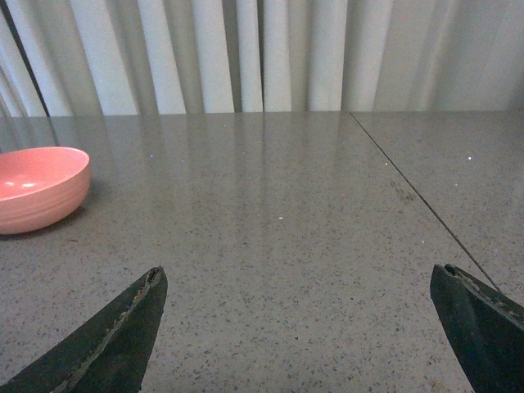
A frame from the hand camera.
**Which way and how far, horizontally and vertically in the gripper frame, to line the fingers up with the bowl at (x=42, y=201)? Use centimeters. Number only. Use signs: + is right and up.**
-21, -8

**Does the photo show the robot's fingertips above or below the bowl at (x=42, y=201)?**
below

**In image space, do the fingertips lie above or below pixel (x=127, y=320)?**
above

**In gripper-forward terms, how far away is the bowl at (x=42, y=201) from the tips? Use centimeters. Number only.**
17

